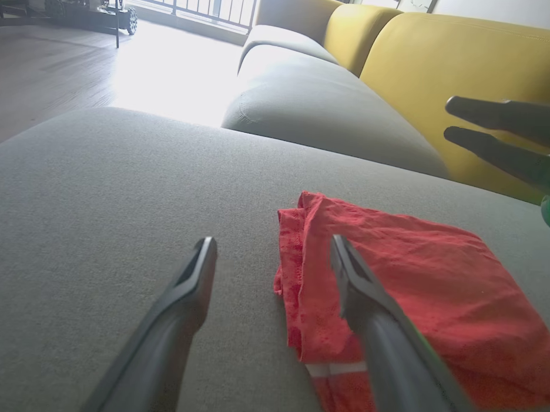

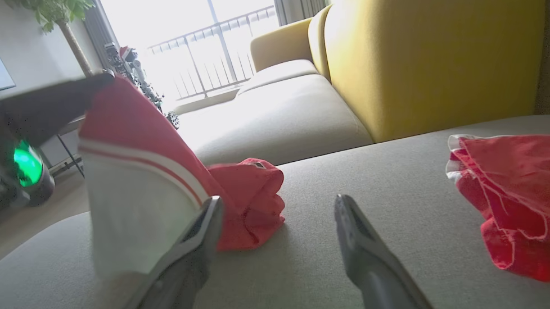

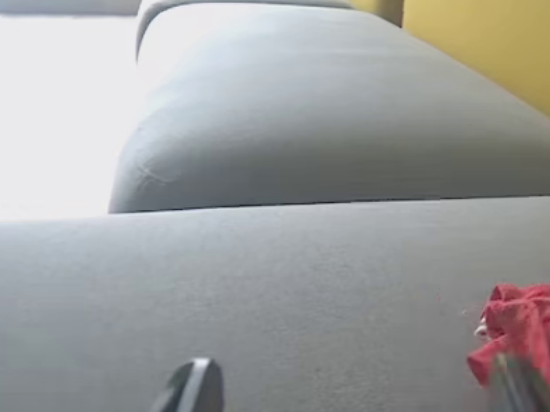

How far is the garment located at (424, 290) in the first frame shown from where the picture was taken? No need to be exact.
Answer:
Approximately 0.20 metres.
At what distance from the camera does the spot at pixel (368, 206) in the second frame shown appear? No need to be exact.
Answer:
It's about 0.31 metres away.
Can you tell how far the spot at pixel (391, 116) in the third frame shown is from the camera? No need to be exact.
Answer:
I'd say 0.81 metres.
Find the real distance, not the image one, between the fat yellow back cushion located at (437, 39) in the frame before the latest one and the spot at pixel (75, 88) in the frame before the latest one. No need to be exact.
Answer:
About 0.58 metres, straight-line.
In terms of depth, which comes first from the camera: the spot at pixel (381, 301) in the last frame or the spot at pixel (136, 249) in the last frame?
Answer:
The closer one is the spot at pixel (381, 301) in the last frame.
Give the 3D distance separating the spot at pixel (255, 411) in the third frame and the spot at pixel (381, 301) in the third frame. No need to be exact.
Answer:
Straight line: 0.11 metres.
